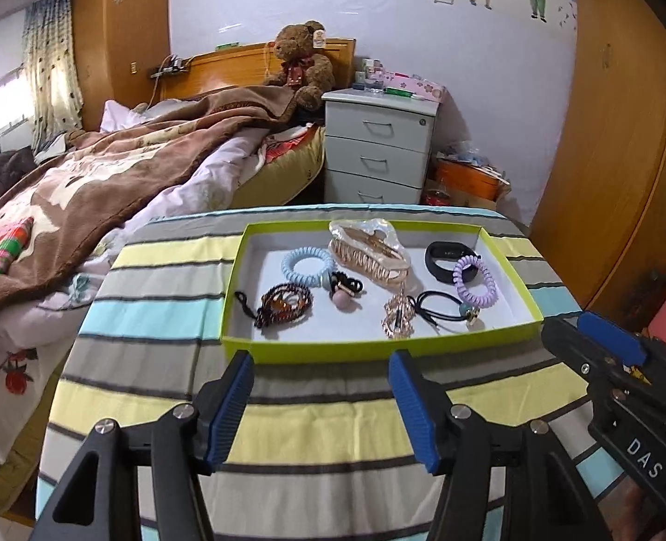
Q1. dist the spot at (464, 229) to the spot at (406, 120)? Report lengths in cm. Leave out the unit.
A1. 69.8

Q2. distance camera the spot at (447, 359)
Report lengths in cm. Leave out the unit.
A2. 21.6

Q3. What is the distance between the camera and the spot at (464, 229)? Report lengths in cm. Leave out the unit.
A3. 31.6

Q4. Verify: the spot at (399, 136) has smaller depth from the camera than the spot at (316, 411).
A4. No.

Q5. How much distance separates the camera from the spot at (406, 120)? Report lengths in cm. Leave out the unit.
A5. 84.0

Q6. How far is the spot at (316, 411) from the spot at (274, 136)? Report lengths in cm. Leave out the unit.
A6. 95.3

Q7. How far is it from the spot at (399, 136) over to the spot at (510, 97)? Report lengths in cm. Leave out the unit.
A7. 69.6

